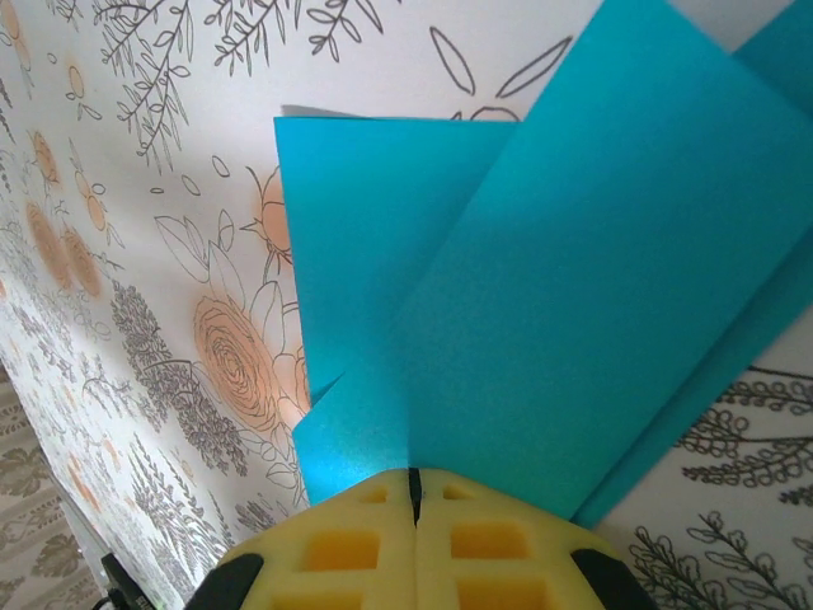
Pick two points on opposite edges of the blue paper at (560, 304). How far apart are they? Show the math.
Real span ≈ 3.2 cm
Edges: (454, 228), (676, 388)
Apparent span = √((676 - 454)² + (388 - 228)²) = 274 px
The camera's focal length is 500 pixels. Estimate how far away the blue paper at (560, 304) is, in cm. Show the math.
Distance = focal length · real span / apparent span = 500 · 3.2 / 274 = 5.8 cm
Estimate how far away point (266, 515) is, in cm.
15.6
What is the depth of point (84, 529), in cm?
55.4
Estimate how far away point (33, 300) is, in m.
0.28
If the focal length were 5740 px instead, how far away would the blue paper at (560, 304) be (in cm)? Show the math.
Distance = focal length · real span / apparent span = 5740 · 3.2 / 274 = 67.0 cm
